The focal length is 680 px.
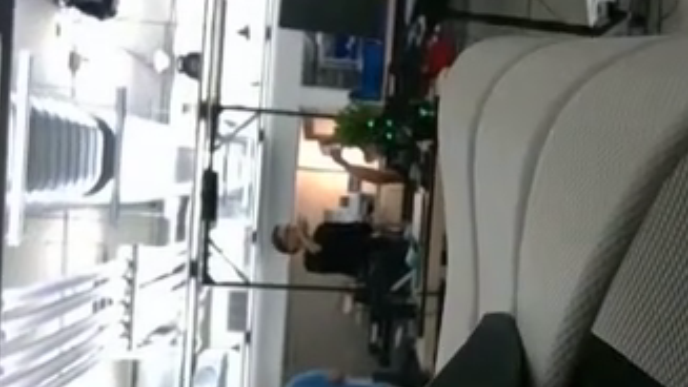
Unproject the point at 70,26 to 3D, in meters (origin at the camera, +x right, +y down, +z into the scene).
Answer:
(-1.424, -0.883, 3.966)

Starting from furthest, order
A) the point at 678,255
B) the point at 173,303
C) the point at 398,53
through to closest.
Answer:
the point at 173,303, the point at 398,53, the point at 678,255

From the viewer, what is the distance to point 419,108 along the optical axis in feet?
9.733

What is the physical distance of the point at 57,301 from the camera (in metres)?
3.999

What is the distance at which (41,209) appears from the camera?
3736mm

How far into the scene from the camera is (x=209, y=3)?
14.480 feet

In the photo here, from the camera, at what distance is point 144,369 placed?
16.124 feet

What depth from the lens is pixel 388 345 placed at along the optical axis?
3.135 metres

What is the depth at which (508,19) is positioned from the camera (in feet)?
9.610

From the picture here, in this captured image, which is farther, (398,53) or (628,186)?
(398,53)

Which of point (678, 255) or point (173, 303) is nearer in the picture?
point (678, 255)

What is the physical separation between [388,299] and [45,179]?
5.945 feet

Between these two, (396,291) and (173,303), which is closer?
(396,291)

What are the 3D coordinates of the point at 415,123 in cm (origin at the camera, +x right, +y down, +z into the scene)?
(31.5, -30.1, 294.7)

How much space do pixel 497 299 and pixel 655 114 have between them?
0.123 feet

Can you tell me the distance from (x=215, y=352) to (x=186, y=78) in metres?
1.854

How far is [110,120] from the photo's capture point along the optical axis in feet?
13.687

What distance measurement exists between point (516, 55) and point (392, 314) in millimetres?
2981

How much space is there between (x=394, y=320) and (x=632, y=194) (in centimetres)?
305.8

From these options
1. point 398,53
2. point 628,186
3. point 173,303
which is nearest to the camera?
point 628,186

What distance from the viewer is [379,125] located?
2.967 metres

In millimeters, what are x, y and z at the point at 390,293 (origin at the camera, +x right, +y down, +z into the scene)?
(218, 456, 3103)

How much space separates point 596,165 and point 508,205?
0.021 meters
